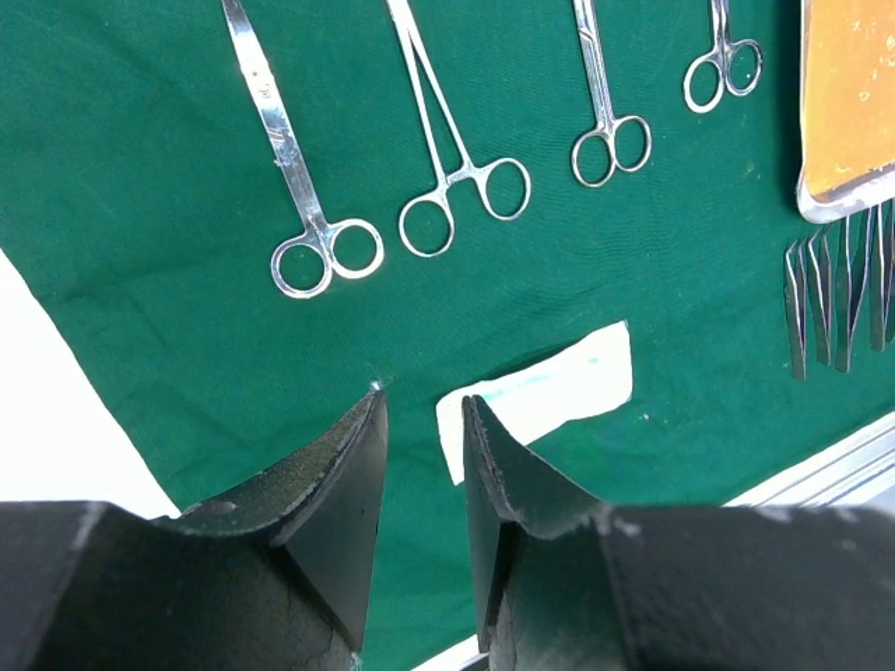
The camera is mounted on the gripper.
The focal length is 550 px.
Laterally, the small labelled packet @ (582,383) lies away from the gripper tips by 87 millimetres right.
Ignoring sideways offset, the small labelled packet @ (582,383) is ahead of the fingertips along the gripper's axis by 111 millimetres.
